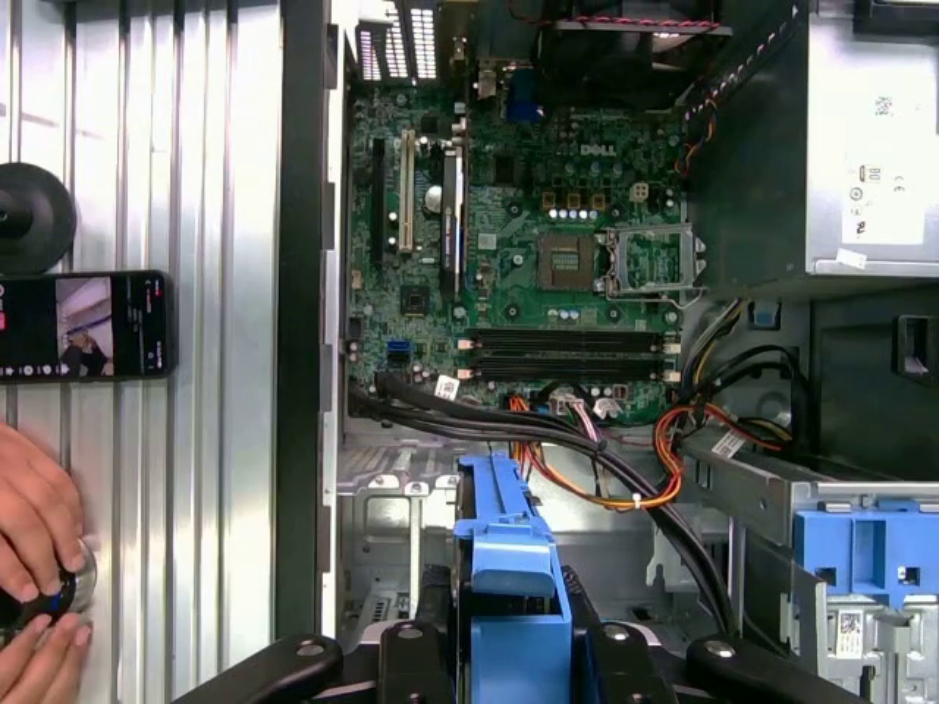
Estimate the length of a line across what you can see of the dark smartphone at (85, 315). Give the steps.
Actual size ≈ 7.6 cm
Edges: (84, 274), (87, 378)
Size in pixels = √((87 − 84)² + (378 − 274)²) = 104 px
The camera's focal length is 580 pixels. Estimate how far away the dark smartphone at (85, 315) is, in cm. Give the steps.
Distance = focal length × actual size / size in pixels = 580 × 7.6 / 104 = 42.4 cm
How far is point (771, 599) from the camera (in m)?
0.30
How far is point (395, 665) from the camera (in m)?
0.10
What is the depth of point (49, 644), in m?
0.40
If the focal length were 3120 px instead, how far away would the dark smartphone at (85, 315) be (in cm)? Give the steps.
Distance = focal length × actual size / size in pixels = 3120 × 7.6 / 104 = 228.0 cm
